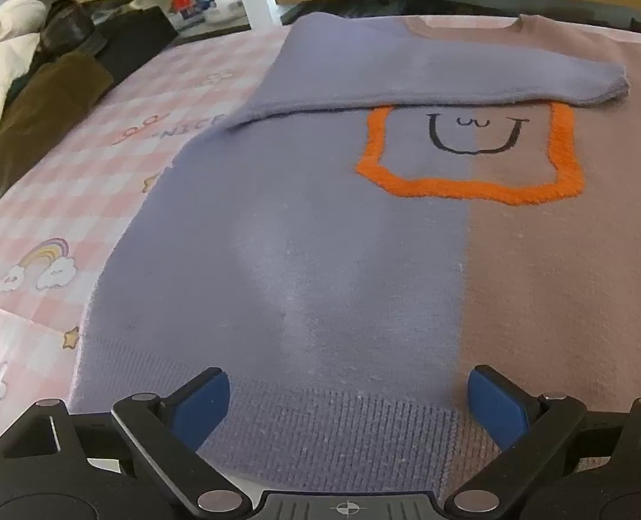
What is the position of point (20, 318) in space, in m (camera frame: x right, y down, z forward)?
(-0.211, 0.040, 0.254)

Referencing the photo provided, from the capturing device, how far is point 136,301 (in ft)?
0.69

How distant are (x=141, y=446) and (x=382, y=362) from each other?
0.11m

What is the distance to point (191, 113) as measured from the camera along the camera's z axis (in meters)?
0.39

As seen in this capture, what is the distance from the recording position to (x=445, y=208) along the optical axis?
21.4 cm

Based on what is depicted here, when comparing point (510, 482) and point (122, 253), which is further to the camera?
point (122, 253)

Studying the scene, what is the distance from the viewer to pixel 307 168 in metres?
0.26

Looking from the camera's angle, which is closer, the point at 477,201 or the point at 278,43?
the point at 477,201

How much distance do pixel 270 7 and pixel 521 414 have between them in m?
0.58

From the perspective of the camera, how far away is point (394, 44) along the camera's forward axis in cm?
35.8

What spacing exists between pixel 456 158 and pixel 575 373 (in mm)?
143

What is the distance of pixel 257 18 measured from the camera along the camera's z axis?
20.95 inches

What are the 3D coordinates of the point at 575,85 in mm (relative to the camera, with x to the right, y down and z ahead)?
(183, -129, 262)

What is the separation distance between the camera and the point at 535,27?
1.120 ft

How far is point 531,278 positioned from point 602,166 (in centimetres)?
9.9

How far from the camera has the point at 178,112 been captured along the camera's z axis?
1.318ft

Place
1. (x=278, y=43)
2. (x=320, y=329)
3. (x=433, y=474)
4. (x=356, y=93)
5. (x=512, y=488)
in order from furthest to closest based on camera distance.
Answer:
(x=278, y=43) > (x=356, y=93) > (x=320, y=329) > (x=433, y=474) > (x=512, y=488)
